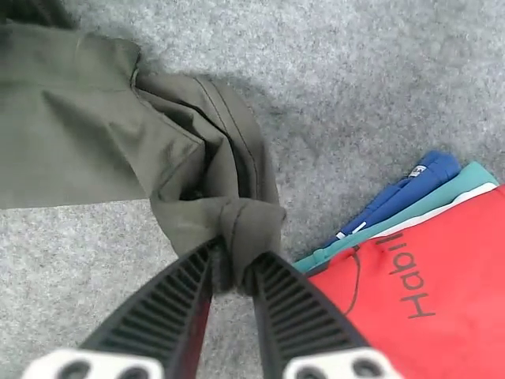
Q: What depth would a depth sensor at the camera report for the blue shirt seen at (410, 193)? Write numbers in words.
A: two hundred fifty-seven millimetres
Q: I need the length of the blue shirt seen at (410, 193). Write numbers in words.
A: one hundred one millimetres
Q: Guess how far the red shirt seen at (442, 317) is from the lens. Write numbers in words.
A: two hundred twenty-three millimetres
